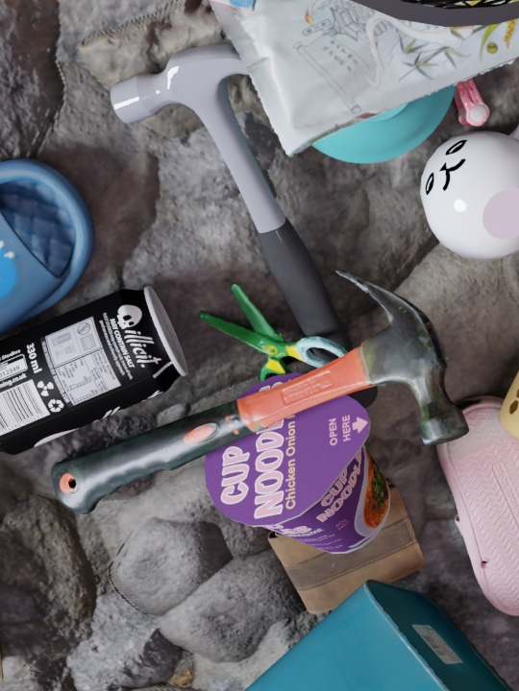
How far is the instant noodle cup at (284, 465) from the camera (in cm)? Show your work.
Edge pixels: (205, 483), (386, 483)
Real size across the view ≈ 14.0 cm
Size in the image = 386 − 205 = 181 px
Focal length ≈ 880 px
Distance = focal length × real size ÷ size in the image = 880 × 14.0 ÷ 181 = 68.1 cm
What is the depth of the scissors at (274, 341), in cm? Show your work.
Edge pixels: (231, 287), (344, 354)
Real size across the view ≈ 9.9 cm
Size in the image = √((344 − 231)² + (354 − 287)²) = 131 px
Distance = focal length × real size ÷ size in the image = 880 × 9.9 ÷ 131 = 66.5 cm
